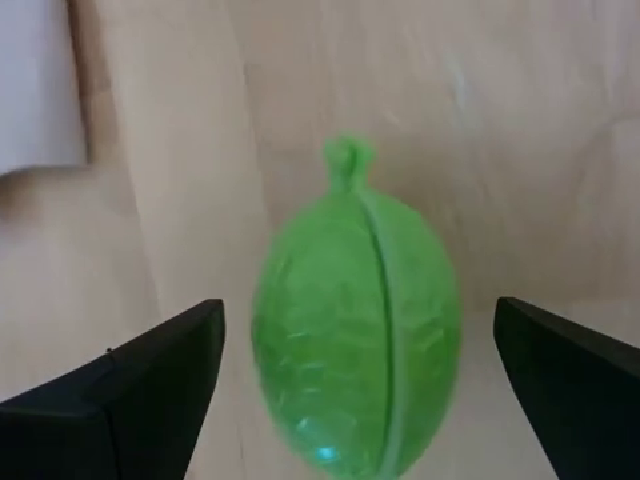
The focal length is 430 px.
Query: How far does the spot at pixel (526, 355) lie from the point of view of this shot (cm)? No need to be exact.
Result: Somewhere near 9 centimetres.
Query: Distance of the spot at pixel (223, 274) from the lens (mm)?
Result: It's about 137 millimetres away.
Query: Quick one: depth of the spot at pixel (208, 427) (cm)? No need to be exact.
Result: 14 centimetres from the camera.
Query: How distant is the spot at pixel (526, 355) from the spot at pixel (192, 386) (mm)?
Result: My estimate is 69 millimetres.
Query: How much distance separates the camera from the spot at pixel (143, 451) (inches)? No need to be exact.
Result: Maybe 3 inches.
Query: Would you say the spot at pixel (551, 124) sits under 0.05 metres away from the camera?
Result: No
